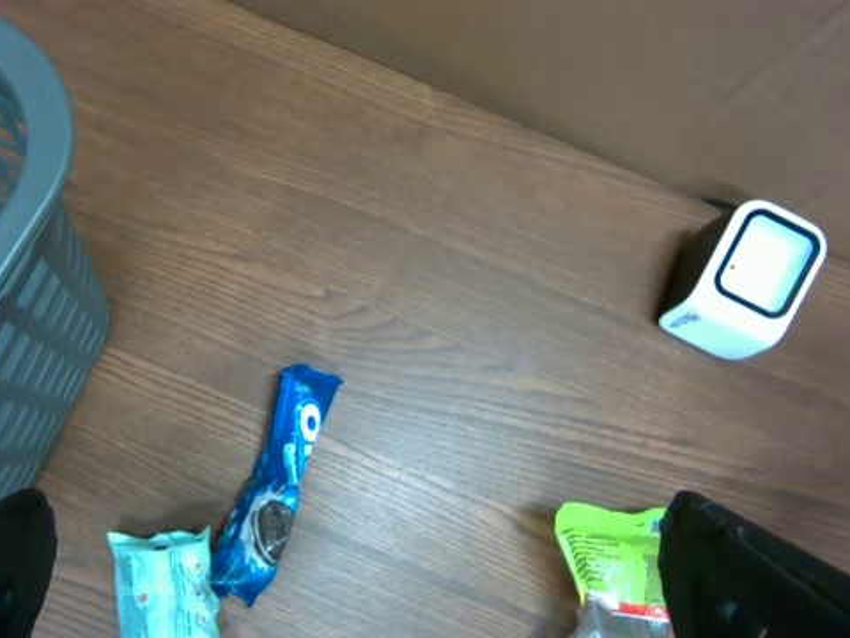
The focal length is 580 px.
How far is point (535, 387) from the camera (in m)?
0.530
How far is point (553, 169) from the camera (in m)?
0.596
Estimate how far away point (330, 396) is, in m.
0.482
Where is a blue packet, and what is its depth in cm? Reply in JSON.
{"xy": [254, 534], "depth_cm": 43.7}
